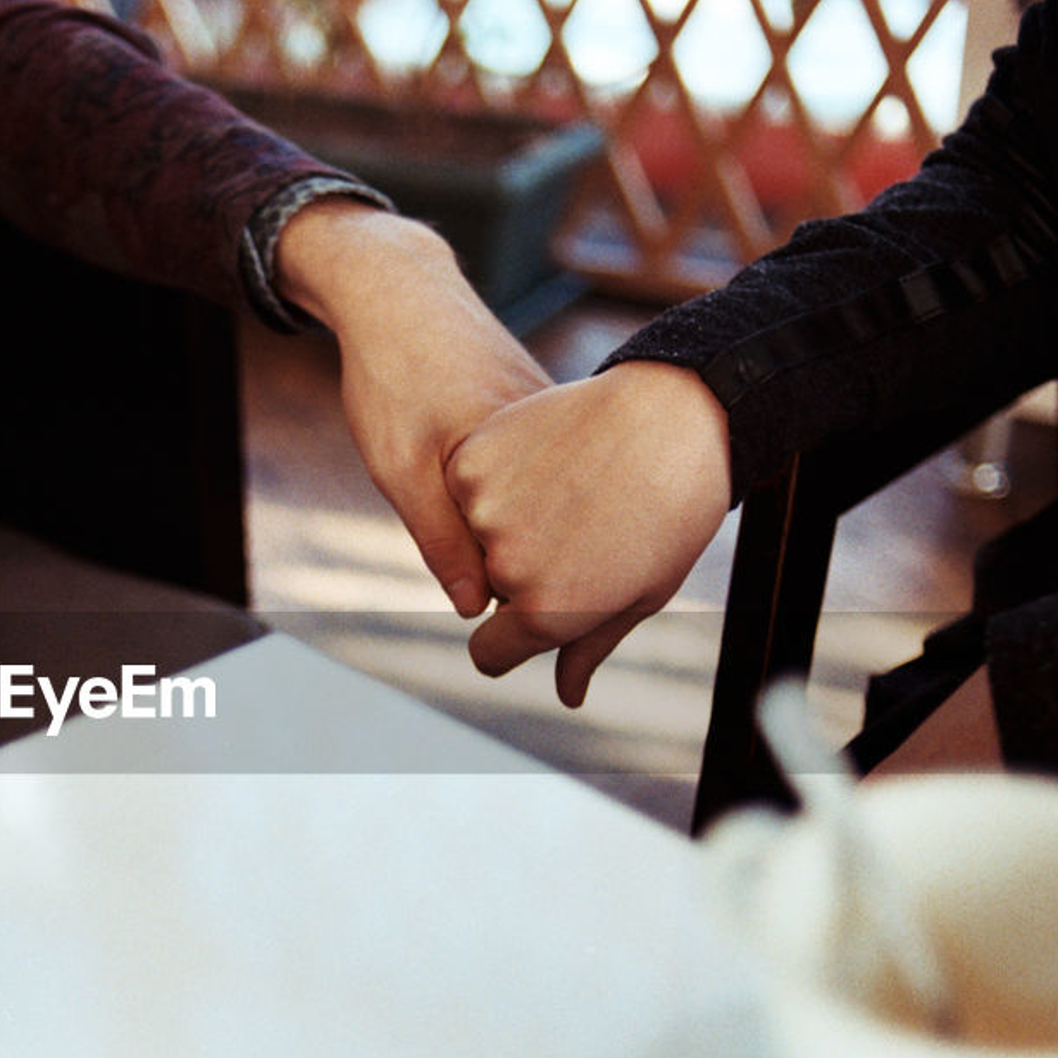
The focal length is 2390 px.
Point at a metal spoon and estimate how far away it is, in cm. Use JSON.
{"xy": [857, 874], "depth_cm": 40.6}
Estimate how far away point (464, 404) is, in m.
0.724
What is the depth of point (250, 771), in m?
0.599
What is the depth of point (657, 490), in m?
0.698
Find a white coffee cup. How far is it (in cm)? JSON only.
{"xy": [1033, 1031], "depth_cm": 40.9}
